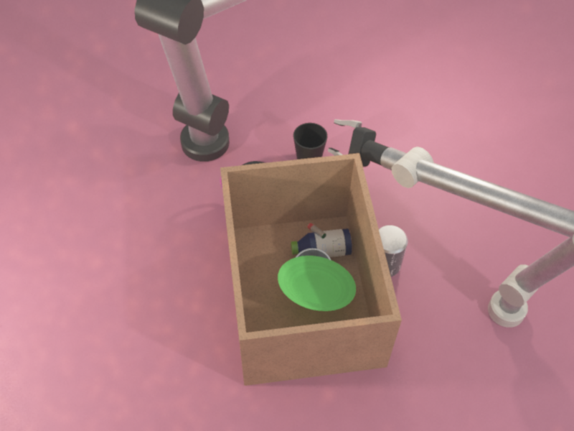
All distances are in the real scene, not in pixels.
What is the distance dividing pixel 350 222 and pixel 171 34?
589mm

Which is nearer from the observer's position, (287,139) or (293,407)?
(293,407)

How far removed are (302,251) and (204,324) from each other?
0.266m

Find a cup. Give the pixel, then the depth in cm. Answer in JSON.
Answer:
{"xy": [309, 139], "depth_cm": 179.3}

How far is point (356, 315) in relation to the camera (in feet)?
5.141

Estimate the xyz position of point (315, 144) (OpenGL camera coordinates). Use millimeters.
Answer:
(71, 179, -1799)

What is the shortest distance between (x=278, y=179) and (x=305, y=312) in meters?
0.296

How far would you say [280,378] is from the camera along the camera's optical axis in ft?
4.825

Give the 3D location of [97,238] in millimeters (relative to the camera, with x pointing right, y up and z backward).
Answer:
(-443, -54, -1677)

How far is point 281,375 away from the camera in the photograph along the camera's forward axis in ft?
4.785

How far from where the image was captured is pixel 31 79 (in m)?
1.969

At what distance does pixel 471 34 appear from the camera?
2.089 m

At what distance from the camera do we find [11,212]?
1717mm

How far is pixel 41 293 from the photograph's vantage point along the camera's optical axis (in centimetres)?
159.4

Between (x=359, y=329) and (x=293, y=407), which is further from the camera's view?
(x=293, y=407)

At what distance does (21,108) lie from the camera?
1908 mm

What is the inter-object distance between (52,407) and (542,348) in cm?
102.5

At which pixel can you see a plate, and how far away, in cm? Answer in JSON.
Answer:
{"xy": [316, 283], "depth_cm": 153.6}

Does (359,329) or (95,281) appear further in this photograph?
(95,281)
